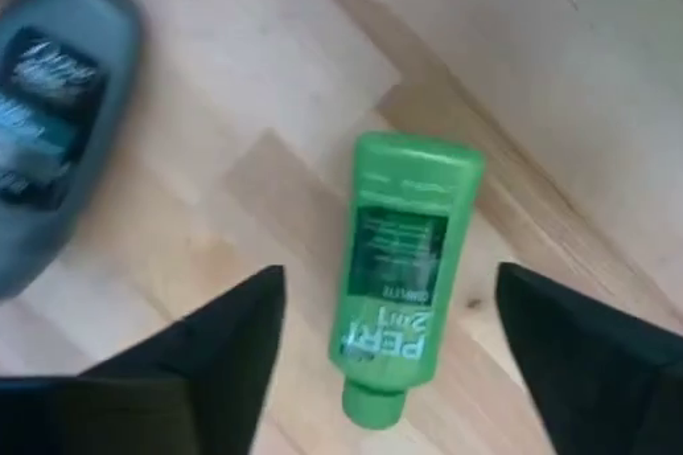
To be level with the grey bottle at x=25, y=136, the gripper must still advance 30 millimetres.
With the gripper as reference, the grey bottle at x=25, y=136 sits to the left.
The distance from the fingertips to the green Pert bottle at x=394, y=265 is 7 millimetres.
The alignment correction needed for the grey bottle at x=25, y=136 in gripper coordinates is 109 millimetres left and 34 millimetres up.
